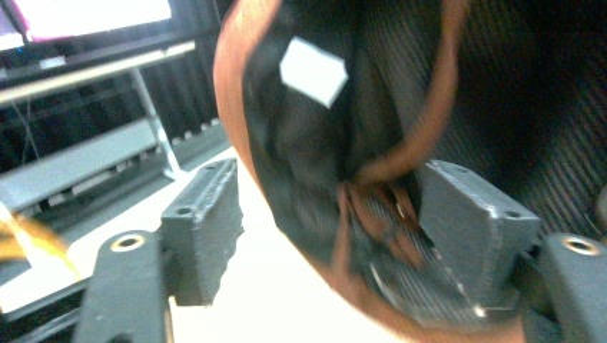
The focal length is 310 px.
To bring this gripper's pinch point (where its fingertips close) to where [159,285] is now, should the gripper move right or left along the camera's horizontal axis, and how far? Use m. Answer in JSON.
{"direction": "left", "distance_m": 0.036}

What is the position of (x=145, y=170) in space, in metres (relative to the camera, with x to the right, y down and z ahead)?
(-1.067, -0.008, 2.086)

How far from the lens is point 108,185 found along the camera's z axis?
1.99 m

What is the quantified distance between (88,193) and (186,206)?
227.8 centimetres

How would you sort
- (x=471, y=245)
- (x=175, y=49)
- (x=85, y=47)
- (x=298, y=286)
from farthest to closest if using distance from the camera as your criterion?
(x=85, y=47) → (x=175, y=49) → (x=298, y=286) → (x=471, y=245)

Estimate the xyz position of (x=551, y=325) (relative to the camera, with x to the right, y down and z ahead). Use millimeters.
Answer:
(49, 30, 61)

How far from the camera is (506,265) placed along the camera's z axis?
0.233 ft

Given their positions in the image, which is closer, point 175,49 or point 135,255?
point 135,255

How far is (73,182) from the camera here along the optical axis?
5.100 ft

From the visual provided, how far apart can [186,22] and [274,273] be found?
215.0cm

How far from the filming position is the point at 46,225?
1690 mm

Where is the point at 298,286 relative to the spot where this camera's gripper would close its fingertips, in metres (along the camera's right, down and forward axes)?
(-0.015, 0.117, 0.223)

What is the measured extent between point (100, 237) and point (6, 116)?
5.431 feet

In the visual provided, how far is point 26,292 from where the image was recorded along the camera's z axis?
392 mm

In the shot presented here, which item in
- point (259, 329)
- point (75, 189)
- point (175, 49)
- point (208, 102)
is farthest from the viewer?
point (208, 102)

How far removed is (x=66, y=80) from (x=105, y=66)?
0.13 meters

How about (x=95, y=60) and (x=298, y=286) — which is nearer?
(x=298, y=286)

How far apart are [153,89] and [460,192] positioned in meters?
2.35

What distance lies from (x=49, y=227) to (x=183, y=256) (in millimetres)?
2099

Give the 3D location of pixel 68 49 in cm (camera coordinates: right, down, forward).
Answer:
(-122.1, -63.6, 159.6)

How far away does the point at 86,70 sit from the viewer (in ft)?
3.51

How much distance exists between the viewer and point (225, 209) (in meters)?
0.09

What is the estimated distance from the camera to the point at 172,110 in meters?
2.25

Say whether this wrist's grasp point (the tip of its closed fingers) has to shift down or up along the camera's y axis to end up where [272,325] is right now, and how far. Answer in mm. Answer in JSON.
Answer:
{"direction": "down", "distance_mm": 142}

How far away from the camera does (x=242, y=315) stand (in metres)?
0.32

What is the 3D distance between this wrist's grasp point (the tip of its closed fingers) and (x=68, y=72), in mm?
1266

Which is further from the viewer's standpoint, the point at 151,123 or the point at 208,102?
the point at 208,102
